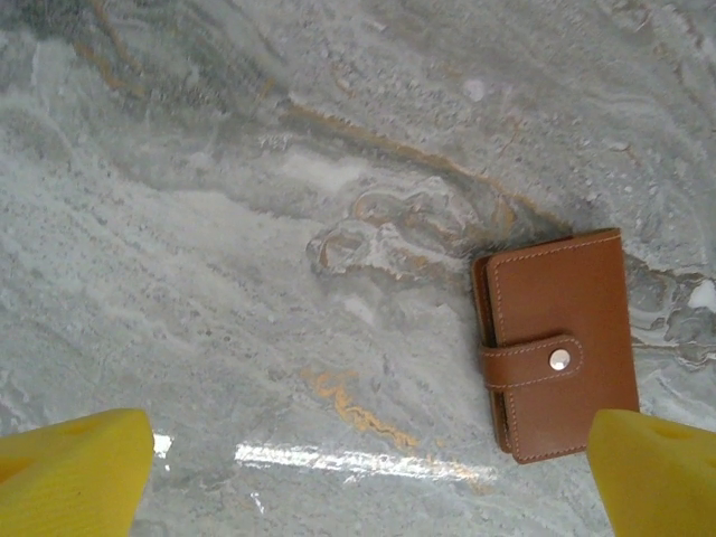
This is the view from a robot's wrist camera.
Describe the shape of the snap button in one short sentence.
The snap button is round.
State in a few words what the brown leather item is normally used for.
Holding cards or money
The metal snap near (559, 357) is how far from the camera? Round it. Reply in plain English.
Around 20 centimetres.
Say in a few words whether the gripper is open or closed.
It is open
